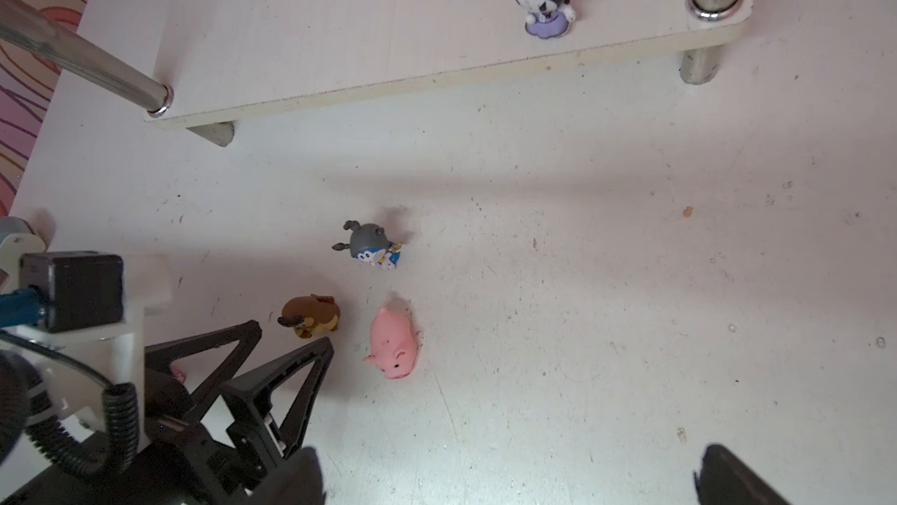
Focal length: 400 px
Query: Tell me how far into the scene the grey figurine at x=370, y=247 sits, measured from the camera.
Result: About 0.308 meters.
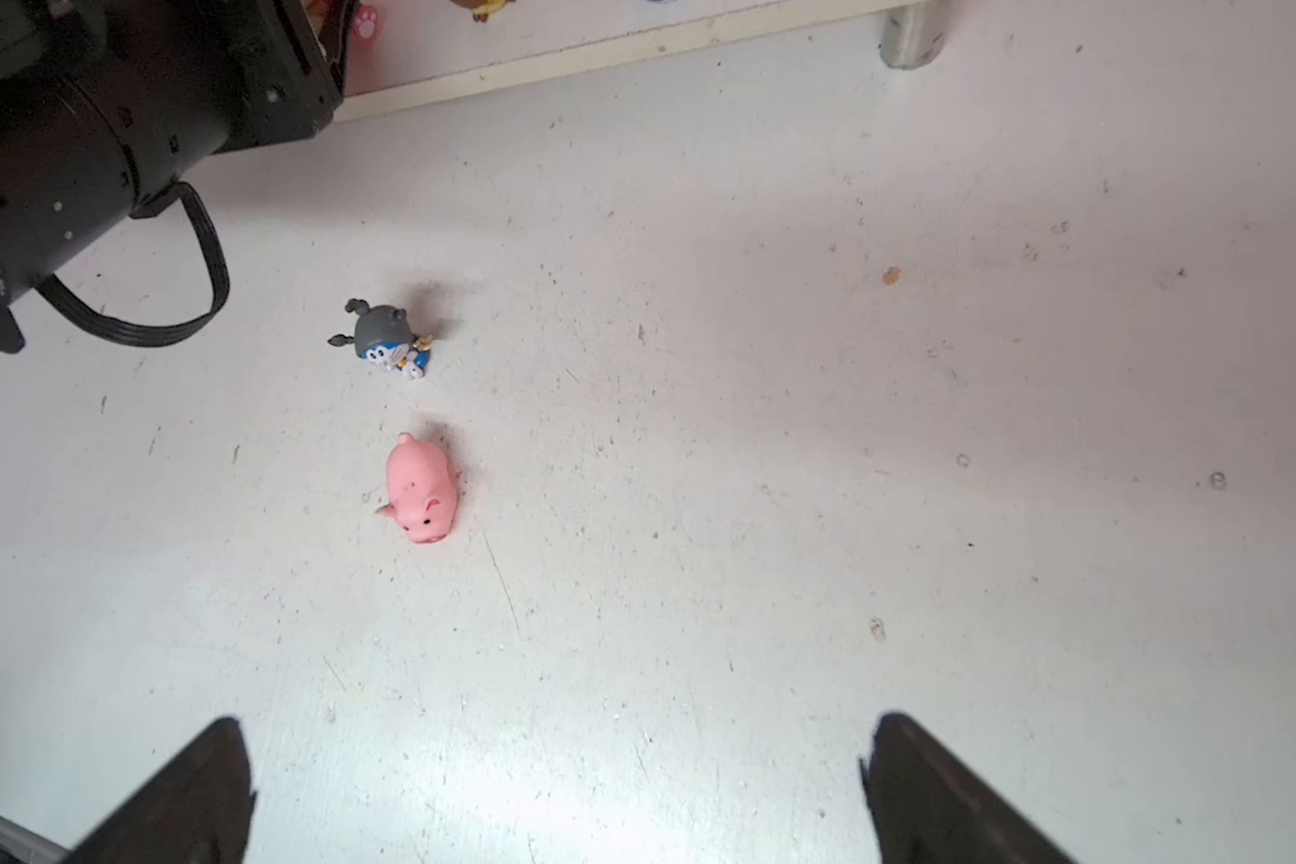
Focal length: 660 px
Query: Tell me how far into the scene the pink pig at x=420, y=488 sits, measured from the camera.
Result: About 0.318 meters.
